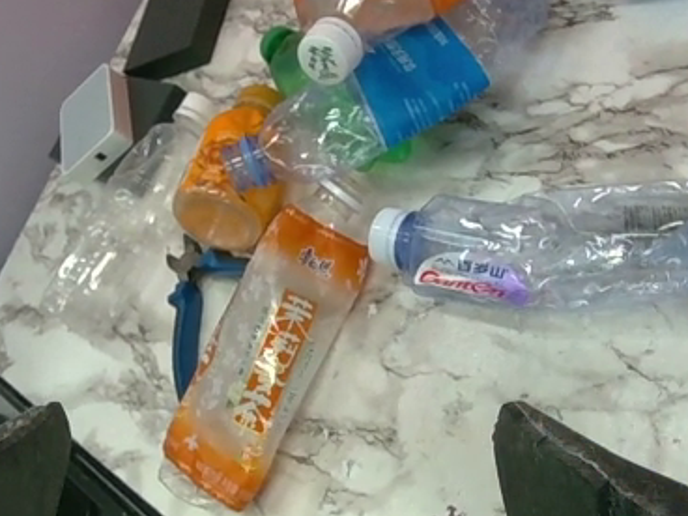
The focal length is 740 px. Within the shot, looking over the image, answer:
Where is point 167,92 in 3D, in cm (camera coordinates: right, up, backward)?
(-15.2, 14.1, -63.7)

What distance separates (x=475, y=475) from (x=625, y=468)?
260mm

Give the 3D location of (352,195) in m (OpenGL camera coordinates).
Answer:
(0.004, 0.035, -0.429)

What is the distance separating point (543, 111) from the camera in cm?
42.5

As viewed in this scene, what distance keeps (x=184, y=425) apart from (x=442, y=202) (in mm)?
199

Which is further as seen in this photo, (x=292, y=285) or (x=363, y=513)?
(x=292, y=285)

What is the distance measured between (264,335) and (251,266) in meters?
0.04

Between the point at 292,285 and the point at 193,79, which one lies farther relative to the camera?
the point at 193,79

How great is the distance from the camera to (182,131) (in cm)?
59.2

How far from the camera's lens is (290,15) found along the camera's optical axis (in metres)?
0.62

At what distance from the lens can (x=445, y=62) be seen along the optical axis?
1.334ft

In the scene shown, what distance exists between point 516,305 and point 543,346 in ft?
0.08

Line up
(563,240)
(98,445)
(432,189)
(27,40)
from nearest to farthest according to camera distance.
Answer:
(563,240) → (432,189) → (98,445) → (27,40)

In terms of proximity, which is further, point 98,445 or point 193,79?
point 193,79

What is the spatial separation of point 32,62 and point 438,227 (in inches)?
23.11

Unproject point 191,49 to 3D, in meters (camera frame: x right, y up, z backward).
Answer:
(-0.134, 0.182, -0.655)

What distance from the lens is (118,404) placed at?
1.772ft

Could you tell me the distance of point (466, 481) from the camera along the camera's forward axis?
13.91 inches

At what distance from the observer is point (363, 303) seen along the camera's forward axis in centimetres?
44.0

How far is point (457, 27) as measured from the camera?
0.41m

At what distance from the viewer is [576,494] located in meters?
0.10

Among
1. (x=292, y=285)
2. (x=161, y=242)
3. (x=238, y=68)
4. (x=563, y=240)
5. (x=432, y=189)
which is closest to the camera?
(x=563, y=240)

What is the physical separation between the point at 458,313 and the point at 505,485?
0.26 metres
